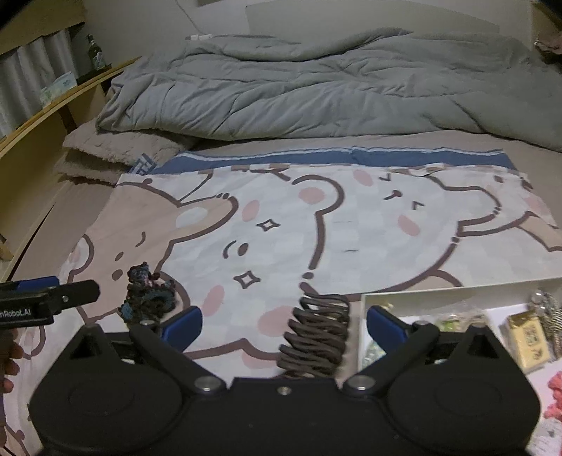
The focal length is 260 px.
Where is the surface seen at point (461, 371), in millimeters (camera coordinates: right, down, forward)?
(45, 33, 51)

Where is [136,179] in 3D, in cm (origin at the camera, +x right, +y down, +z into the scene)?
(-35.4, -15.2, 53.0)

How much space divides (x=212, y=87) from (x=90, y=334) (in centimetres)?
72.6

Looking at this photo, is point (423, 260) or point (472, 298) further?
point (423, 260)

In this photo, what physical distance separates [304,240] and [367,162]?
0.238 meters

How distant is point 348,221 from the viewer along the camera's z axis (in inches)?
15.40

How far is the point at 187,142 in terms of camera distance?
67.8cm

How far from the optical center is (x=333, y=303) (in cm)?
27.7

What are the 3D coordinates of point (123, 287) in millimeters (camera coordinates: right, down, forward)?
(-271, 72, 369)

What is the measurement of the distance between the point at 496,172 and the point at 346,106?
1.287 feet

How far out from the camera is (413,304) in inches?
9.98

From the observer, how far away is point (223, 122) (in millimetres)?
614

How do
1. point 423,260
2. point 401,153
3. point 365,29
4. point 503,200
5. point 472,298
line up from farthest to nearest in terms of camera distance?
point 365,29 > point 401,153 > point 503,200 > point 423,260 > point 472,298

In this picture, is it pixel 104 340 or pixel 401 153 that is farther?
pixel 401 153

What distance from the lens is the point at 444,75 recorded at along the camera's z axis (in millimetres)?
536

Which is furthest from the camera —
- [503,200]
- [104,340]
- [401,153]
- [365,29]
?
[365,29]

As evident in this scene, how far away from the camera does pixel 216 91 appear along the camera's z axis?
2.001 ft

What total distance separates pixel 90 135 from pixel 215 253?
605mm

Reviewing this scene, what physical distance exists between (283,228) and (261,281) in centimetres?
9.8

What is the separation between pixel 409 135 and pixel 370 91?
0.515 feet

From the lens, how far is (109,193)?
0.606 meters

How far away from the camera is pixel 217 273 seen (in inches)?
14.28

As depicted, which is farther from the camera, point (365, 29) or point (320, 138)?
point (365, 29)
